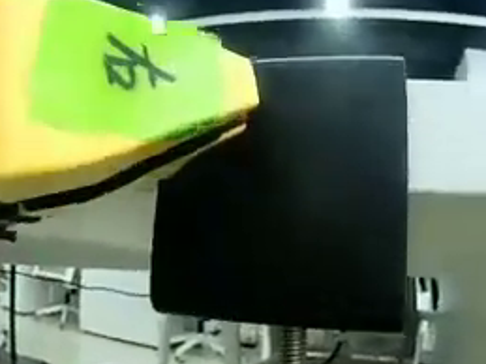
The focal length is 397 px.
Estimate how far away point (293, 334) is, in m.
0.089
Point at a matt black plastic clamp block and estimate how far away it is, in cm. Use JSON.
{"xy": [291, 198], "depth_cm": 7.3}
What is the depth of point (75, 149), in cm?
4.3
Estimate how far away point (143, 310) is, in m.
1.984
